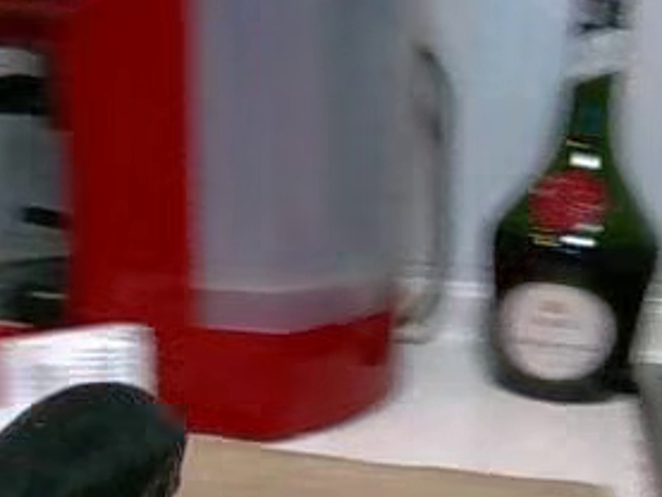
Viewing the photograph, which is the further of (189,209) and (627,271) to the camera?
(627,271)

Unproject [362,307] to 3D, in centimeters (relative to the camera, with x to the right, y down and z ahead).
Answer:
(1.6, 3.0, 48.4)

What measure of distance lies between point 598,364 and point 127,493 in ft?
1.543

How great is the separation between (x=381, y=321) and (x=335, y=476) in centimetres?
11.1

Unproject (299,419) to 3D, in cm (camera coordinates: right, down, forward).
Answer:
(-1.5, 8.2, 46.1)

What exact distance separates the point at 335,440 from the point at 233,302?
84mm

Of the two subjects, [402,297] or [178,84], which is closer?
[178,84]

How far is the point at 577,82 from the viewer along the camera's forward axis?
0.532 metres

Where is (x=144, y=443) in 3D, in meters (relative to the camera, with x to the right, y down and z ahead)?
(-0.017, 0.018, 0.088)

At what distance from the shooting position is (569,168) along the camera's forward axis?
1.732 ft

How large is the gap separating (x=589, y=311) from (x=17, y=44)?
0.315 m

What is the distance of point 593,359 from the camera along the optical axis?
52.1cm

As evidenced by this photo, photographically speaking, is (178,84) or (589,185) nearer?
(178,84)

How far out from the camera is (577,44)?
52.9cm

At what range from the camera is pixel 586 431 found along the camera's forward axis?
48.9cm

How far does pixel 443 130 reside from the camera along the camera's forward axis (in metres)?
0.613

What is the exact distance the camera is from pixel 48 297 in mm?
486

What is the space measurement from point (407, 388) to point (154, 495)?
1.510 feet

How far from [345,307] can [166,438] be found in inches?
14.98

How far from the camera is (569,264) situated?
51.4 centimetres

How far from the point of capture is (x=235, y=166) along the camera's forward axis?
0.440 m
